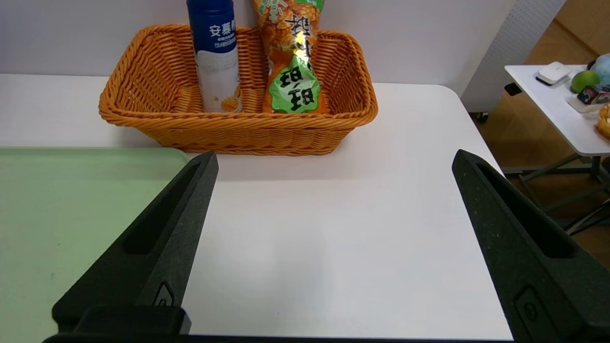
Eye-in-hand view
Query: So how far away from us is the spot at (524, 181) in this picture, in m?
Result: Close to 1.388 m.
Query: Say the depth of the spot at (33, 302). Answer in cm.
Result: Its depth is about 26.7 cm.
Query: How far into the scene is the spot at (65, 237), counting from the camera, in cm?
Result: I'd say 30.7 cm.
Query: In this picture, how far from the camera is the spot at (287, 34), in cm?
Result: 36.0 cm or so.
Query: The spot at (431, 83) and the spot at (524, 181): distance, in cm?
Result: It's about 116.6 cm.
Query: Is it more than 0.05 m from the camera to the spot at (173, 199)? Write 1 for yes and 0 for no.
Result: 1
